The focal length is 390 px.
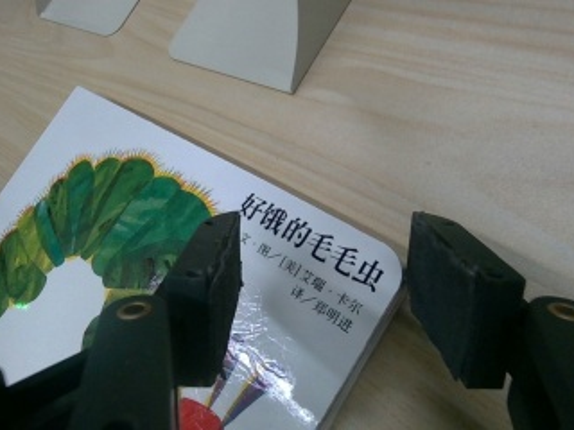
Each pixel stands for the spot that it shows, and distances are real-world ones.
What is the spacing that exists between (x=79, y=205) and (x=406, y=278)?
14.5 cm

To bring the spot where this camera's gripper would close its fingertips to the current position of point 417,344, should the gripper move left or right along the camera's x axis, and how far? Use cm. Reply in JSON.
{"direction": "right", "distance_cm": 2.8}

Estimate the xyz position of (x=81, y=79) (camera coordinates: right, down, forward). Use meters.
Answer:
(-0.117, -0.077, 0.221)

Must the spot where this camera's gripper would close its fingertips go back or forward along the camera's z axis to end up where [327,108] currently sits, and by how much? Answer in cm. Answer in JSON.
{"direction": "forward", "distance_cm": 3.9}

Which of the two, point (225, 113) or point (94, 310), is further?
point (225, 113)

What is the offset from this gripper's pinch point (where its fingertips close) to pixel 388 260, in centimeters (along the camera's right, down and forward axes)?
(1.6, 0.5, -1.3)

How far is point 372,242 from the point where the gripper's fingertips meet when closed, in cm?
1.5

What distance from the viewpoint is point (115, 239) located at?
0.522 ft

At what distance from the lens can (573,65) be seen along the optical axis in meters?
0.121

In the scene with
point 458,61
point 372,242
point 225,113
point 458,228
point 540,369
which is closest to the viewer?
point 540,369

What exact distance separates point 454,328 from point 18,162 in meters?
0.239

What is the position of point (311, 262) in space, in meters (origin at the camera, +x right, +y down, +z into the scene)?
(0.007, 0.013, 0.109)

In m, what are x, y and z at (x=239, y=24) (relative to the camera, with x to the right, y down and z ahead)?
(-0.023, -0.091, 0.185)

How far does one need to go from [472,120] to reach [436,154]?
0.053 ft

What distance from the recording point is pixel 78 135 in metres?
0.192

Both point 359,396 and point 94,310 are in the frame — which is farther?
point 94,310

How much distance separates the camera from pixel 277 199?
13.9cm

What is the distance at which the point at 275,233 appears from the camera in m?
0.125

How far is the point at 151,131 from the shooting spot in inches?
6.91

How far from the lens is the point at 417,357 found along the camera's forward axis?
11.1cm

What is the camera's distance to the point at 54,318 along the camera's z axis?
0.511 ft

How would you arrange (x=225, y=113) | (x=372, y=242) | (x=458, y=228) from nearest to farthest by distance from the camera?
(x=458, y=228) → (x=372, y=242) → (x=225, y=113)

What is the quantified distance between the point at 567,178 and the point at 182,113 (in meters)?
0.152

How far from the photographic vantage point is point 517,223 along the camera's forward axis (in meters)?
0.112

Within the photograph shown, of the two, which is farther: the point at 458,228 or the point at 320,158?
the point at 320,158

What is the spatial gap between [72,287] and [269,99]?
11.2cm

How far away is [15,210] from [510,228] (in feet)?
0.694
